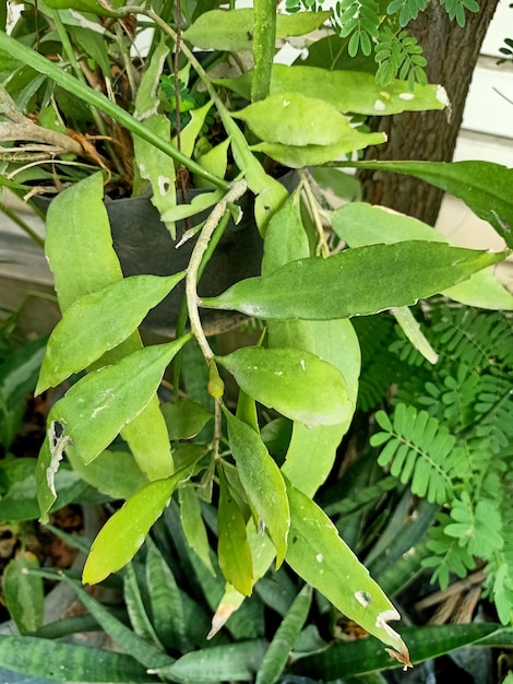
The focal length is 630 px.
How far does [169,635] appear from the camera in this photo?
2.23 feet

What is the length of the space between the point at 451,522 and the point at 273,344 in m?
0.30

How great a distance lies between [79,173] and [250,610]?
47 cm

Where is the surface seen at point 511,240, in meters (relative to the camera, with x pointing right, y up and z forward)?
(0.15, 0.06, 0.37)

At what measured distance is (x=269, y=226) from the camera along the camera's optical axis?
414 millimetres

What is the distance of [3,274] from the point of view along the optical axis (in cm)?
112

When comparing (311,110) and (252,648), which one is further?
(252,648)

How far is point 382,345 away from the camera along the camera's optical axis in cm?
67

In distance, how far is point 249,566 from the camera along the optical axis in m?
0.41

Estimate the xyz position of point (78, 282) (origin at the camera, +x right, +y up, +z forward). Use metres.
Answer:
(-0.11, 0.04, 0.40)

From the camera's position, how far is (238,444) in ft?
1.30

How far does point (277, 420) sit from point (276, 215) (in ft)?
0.79

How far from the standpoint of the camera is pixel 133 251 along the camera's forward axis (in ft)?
1.56

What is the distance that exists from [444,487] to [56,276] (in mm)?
387

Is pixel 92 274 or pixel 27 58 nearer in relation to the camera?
pixel 27 58

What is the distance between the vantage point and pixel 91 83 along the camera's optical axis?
49 centimetres

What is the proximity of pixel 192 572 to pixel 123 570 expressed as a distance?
8 cm

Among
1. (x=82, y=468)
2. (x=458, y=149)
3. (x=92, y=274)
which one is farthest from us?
(x=458, y=149)

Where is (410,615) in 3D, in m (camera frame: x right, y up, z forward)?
(0.19, -0.33, 0.76)

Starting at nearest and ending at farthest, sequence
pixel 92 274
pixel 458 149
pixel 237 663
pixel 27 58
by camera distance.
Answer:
pixel 27 58 → pixel 92 274 → pixel 237 663 → pixel 458 149

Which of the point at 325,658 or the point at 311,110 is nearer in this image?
the point at 311,110

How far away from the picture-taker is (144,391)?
14.6 inches

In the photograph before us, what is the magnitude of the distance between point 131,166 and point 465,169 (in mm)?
250
